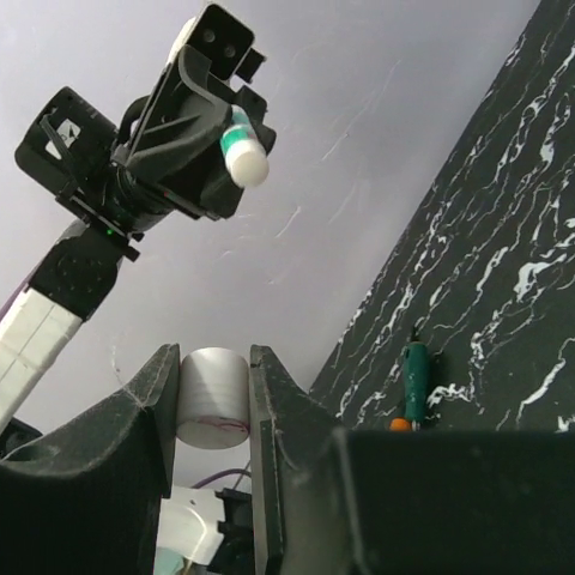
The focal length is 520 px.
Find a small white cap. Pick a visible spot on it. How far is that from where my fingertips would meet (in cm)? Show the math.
Where the fingertips would meet: pixel (214, 354), depth ≈ 14.9 cm
Small white cap: pixel (246, 158), depth ≈ 23.5 cm
Forward = object depth - fingertip depth = 23.5 - 14.9 = 8.6 cm
Right of the fingertips ≈ 1.0 cm
Down from the fingertips ≈ -7.8 cm
Straight-line distance = √(forward² + right² + down²) = √(8.6² + 1.0² + (-7.8)²) = 11.7 cm
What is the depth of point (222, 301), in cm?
80.0
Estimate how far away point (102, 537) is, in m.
0.062
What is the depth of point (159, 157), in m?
0.297
